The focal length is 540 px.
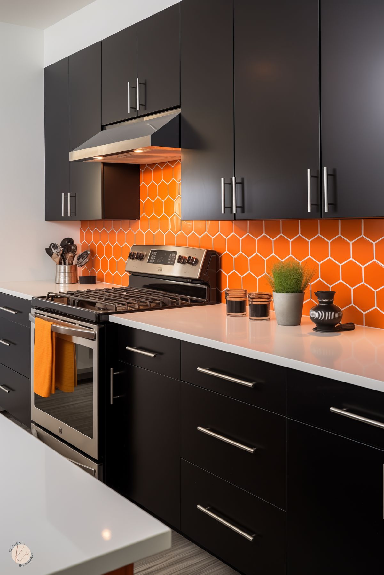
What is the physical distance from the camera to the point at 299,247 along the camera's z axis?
8.00ft

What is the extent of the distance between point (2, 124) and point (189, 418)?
2.70 metres

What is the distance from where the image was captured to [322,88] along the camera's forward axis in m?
1.92

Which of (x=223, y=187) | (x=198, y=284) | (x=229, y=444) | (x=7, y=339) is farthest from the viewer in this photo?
(x=7, y=339)

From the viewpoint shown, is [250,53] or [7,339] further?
[7,339]

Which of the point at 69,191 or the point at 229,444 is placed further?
the point at 69,191

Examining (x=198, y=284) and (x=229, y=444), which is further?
(x=198, y=284)

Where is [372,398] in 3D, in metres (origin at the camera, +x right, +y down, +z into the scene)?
(0.48, 0.30, 1.43)

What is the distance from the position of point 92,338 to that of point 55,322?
0.38 metres

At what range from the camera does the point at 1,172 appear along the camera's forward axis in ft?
12.4

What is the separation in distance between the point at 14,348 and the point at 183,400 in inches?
66.8

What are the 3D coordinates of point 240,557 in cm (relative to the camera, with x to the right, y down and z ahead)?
(17, 95, 188)

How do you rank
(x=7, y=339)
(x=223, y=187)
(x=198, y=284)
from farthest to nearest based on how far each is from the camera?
(x=7, y=339)
(x=198, y=284)
(x=223, y=187)

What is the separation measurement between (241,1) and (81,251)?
240cm

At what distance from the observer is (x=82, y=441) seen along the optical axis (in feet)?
8.42

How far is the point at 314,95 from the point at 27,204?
2.55 meters

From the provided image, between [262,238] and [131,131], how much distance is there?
0.88 metres

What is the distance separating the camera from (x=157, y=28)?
8.87ft

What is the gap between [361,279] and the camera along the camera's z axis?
2.19 meters

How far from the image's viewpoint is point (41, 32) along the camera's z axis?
3883 millimetres

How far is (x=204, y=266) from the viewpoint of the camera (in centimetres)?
284

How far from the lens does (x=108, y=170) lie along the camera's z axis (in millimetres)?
3342

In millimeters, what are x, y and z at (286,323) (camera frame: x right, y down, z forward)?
(389, 150, 2199)
